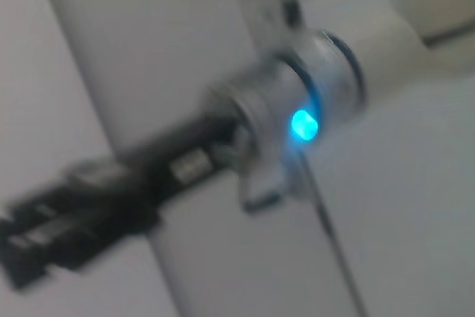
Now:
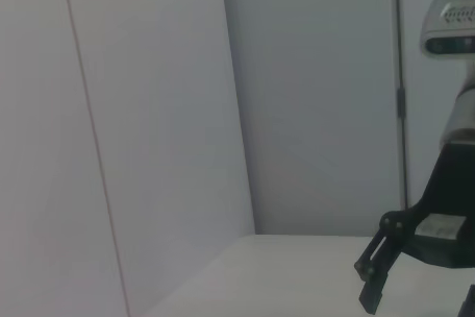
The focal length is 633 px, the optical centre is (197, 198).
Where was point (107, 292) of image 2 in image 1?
out of view
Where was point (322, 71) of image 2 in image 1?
[222, 198]
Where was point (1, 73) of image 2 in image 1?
out of view
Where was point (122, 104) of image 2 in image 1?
out of view
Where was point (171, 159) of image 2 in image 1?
out of view
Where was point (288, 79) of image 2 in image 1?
[189, 215]
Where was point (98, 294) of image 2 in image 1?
out of view
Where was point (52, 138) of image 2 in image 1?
out of view
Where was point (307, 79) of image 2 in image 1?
[209, 210]
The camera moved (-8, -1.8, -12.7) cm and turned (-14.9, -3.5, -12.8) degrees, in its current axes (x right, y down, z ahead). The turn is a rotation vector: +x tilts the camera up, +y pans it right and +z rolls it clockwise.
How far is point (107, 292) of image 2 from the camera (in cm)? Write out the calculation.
Match in image 1: out of view, so can't triangulate
Depth: about 72.8 cm
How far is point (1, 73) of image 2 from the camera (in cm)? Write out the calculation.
Match in image 1: out of view, so can't triangulate
Depth: about 59.3 cm
